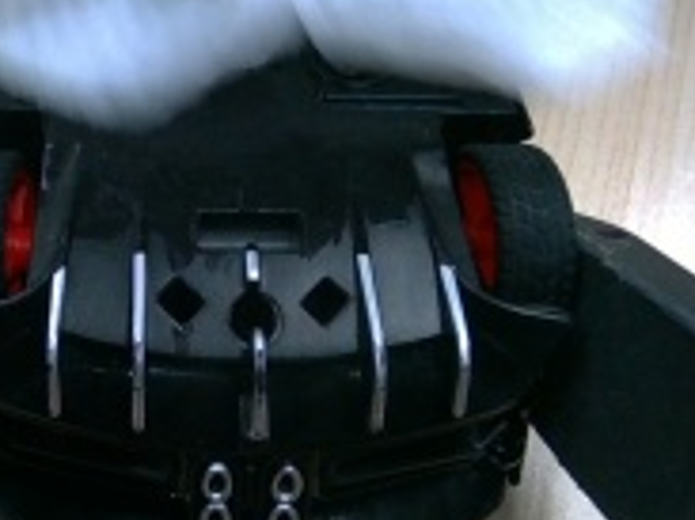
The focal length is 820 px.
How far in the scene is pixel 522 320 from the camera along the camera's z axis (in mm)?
78

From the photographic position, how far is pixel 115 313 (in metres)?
0.068

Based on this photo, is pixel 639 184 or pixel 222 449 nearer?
pixel 222 449

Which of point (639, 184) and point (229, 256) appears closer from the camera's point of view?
point (229, 256)

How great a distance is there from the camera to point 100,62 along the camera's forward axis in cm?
8.4

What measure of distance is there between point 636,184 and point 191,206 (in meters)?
0.087

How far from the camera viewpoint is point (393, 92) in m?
0.088

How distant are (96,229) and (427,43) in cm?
4.1

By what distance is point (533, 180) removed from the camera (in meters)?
0.082

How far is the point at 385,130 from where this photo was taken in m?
0.083

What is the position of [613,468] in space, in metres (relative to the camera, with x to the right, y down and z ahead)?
(0.023, 0.019, 0.083)

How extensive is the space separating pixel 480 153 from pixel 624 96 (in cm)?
7.2

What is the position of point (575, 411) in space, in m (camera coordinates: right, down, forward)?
(0.021, 0.014, 0.087)

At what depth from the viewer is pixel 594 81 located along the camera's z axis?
0.483ft

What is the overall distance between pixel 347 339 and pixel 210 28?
38 millimetres

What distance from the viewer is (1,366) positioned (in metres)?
0.069
